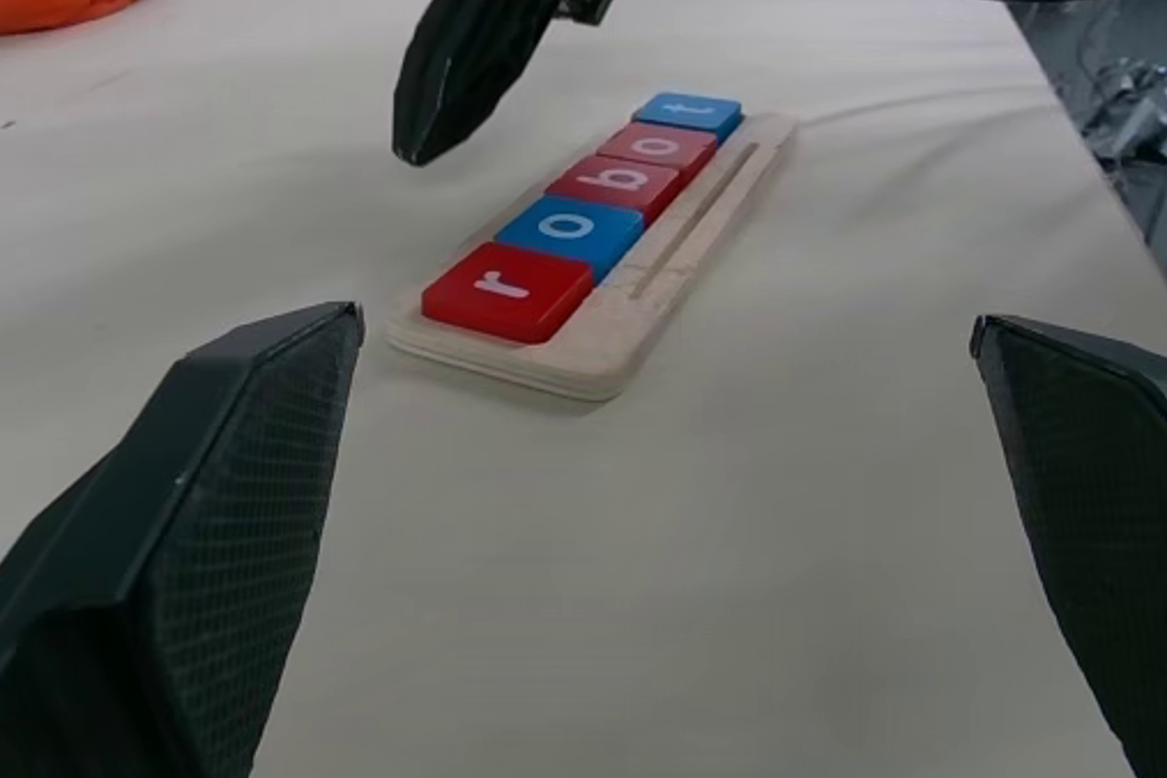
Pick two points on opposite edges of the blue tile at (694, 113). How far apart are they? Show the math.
Physical size ≈ 2.9 cm
Edges: (649, 102), (738, 124)
Apparent size = sqrt((738 - 649)^2 + (124 - 102)^2) = 92 px
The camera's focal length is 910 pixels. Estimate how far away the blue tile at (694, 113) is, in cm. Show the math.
Depth = focal length * physical size / apparent size = 910 * 2.9 / 92 = 28.7 cm
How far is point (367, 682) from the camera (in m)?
0.114
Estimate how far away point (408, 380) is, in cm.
19.0
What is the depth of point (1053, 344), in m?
0.086
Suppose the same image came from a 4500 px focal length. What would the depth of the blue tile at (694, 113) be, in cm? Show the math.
Depth = focal length * physical size / apparent size = 4500 * 2.9 / 92 = 141.8 cm
